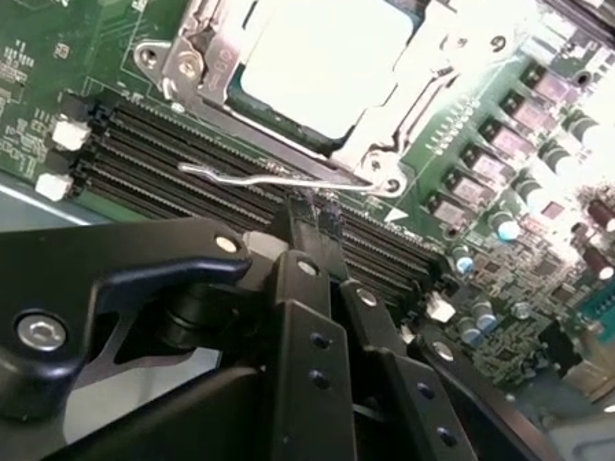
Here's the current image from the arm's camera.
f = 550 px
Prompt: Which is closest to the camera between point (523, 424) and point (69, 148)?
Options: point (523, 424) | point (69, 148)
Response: point (523, 424)

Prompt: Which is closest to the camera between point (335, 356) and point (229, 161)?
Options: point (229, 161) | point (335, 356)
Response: point (335, 356)

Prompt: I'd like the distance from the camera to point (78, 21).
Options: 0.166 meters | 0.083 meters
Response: 0.166 meters

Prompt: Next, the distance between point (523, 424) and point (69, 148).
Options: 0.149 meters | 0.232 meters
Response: 0.149 meters

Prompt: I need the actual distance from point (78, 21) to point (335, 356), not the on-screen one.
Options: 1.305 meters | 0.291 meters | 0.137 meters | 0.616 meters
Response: 0.137 meters

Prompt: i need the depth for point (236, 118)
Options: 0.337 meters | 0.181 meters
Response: 0.181 meters

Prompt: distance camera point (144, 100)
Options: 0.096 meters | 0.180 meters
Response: 0.180 meters

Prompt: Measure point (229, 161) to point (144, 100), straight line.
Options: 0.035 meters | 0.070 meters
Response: 0.035 meters

